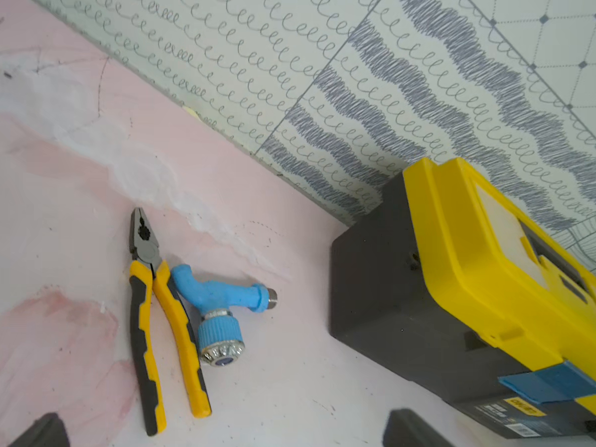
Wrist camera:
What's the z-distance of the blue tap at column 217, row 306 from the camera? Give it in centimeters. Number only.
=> 28.3
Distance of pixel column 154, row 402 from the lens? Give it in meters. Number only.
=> 0.218
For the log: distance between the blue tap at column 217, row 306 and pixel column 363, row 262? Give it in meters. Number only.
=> 0.188
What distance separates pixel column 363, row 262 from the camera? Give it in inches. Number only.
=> 15.9
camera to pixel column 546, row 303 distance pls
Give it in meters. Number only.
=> 0.296
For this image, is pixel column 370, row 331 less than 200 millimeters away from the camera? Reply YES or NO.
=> NO
